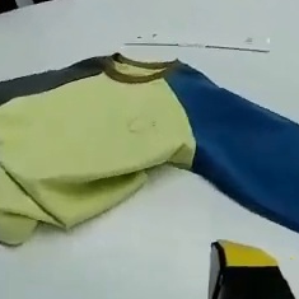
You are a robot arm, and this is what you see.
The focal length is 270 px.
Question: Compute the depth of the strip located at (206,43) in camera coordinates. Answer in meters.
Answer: It's roughly 0.470 meters from the lens.

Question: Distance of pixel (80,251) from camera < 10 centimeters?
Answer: no

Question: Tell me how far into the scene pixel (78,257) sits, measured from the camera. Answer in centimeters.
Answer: Roughly 21.9 centimeters from the viewpoint.

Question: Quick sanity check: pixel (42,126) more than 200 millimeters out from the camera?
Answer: yes

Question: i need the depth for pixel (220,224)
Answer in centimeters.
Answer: It's 22.5 centimeters away.

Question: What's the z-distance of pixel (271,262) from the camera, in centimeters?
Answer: 9.1 centimeters.

